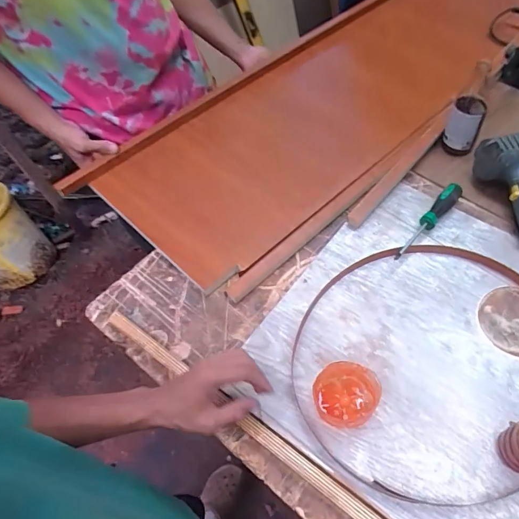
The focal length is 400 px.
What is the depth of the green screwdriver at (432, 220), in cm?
67.5
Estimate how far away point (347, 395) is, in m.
0.497
